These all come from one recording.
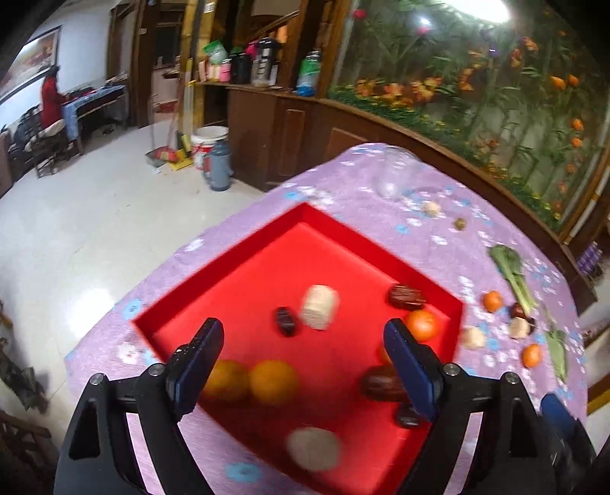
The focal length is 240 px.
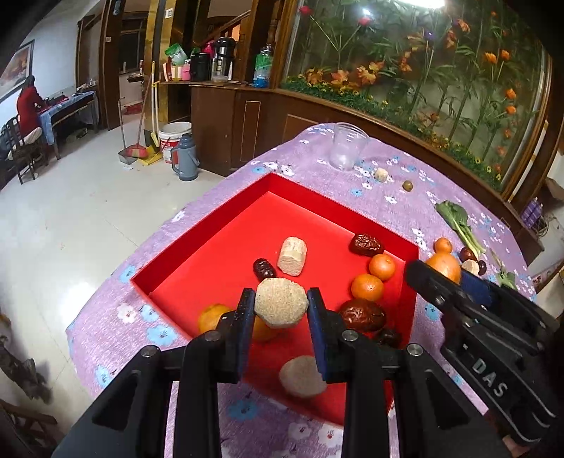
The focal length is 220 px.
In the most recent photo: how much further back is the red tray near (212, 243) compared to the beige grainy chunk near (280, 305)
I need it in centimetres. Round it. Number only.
13

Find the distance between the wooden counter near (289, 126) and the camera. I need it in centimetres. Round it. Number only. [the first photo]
131

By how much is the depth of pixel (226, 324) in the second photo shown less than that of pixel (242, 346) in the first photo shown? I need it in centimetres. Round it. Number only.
10

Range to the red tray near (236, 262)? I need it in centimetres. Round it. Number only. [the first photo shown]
23

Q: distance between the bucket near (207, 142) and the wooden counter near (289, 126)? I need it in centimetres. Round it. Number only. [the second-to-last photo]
65

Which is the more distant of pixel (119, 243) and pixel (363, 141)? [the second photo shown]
pixel (119, 243)

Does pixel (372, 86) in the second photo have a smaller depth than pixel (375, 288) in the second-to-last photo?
no

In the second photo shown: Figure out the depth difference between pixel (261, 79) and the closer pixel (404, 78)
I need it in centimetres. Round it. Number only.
28

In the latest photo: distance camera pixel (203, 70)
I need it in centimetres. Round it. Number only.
115

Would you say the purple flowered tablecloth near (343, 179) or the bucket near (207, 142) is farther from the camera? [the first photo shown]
bucket

